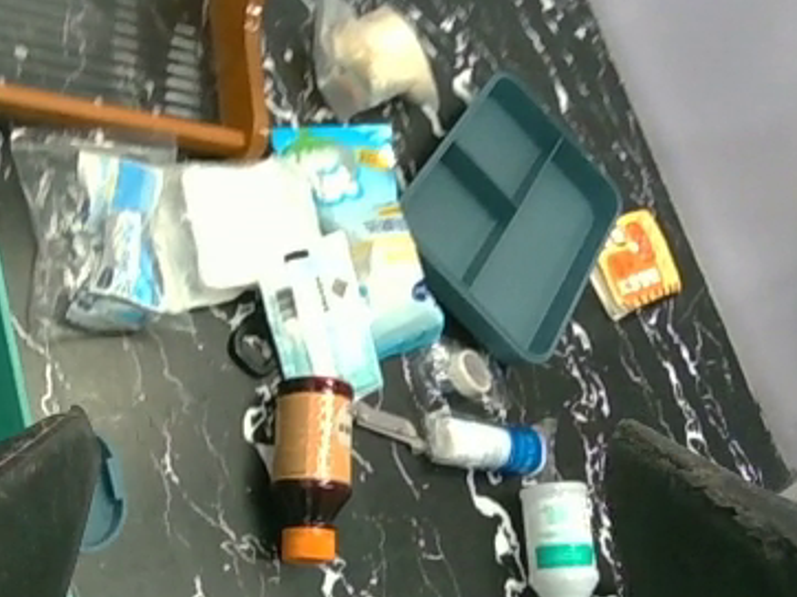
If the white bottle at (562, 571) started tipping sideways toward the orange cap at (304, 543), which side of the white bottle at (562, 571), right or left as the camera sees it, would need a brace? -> Left.
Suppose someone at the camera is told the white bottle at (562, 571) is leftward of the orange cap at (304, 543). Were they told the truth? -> No.
